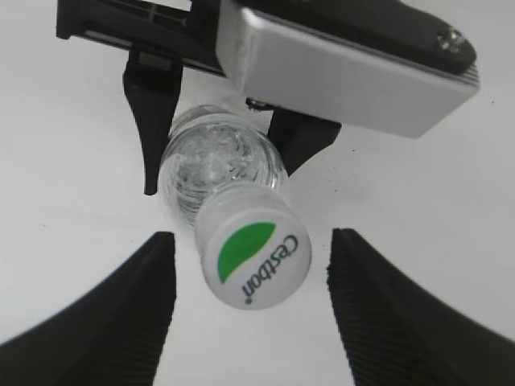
Prompt: From the camera, how far is the cap at pixel <254, 257>? Use metres.
Response: 0.117 metres

